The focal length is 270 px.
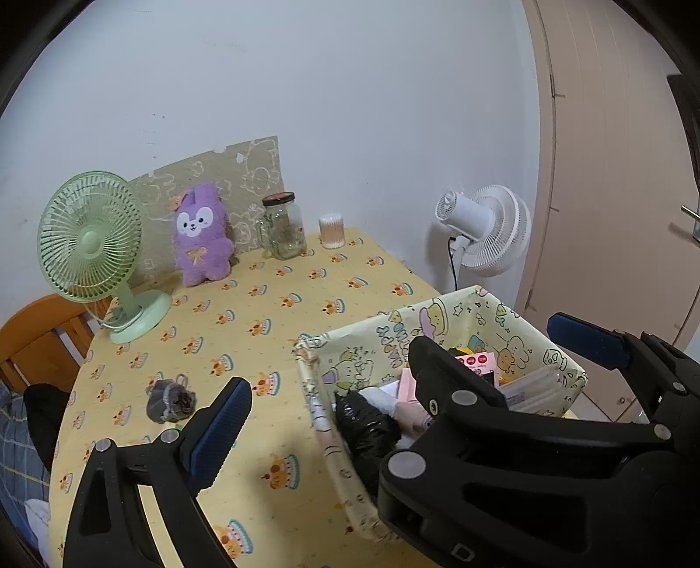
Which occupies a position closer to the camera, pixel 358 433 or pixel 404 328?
pixel 358 433

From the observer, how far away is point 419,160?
0.700 metres

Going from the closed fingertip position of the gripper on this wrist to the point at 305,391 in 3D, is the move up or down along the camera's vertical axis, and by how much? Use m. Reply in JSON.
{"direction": "down", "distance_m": 0.023}

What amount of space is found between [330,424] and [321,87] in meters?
0.701

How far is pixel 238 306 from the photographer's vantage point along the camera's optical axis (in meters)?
0.446

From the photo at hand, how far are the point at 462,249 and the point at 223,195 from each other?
0.659m

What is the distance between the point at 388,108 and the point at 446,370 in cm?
74.9

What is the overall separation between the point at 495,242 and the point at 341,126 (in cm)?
50.8

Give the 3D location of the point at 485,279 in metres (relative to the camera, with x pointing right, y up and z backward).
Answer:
(0.592, 0.114, -1.103)

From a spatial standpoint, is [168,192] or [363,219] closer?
[168,192]

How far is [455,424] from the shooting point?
0.198 feet

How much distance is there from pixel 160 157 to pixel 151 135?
65mm

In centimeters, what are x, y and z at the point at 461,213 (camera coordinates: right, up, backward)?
(28.4, 24.0, -63.5)

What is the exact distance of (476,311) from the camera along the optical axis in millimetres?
262

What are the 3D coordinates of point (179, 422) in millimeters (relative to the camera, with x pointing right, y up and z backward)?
(-204, -137, -247)

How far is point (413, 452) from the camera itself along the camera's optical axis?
0.173 ft

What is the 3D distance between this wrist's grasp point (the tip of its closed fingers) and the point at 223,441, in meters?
0.069

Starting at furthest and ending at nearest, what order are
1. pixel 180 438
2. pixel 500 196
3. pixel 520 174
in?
pixel 520 174 > pixel 500 196 > pixel 180 438

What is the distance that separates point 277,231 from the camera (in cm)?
54.7

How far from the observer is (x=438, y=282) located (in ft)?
3.238

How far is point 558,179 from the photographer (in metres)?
0.768

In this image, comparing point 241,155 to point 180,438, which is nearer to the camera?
point 180,438

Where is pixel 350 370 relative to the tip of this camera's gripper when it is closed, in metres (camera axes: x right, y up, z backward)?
(-0.002, -0.024, -0.108)

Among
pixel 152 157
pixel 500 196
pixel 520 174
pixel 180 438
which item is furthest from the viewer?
pixel 520 174

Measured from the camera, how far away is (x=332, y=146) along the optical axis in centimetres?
59.5

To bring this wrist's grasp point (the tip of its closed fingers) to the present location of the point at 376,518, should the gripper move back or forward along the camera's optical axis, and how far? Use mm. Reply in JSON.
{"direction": "back", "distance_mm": 30}

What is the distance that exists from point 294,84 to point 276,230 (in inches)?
14.73
